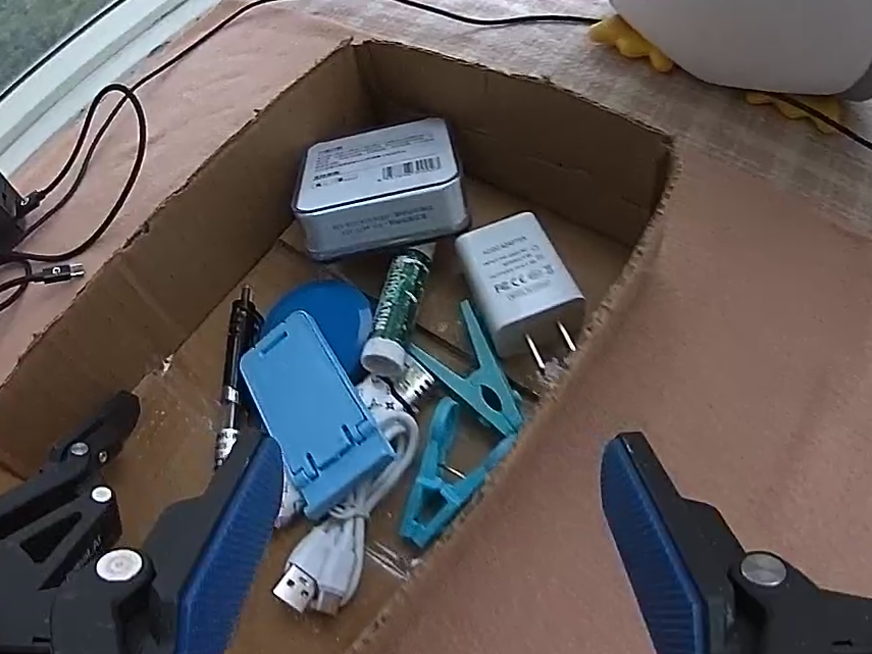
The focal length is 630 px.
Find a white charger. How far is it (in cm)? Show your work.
Location: (524, 292)
Edge pixels: (494, 222), (547, 343)
Size in the image = √((547 − 494)² + (343 − 222)²) = 132 px
Real size ≈ 5.2 cm
Depth = focal length × real size / size in the image = 630 × 5.2 / 132 = 24.8 cm
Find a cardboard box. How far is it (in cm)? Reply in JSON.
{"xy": [541, 149], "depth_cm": 26.1}
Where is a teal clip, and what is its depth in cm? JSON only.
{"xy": [439, 495], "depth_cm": 20.8}
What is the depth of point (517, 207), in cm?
28.4
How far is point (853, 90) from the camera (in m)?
0.275
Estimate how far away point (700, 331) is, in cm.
24.0
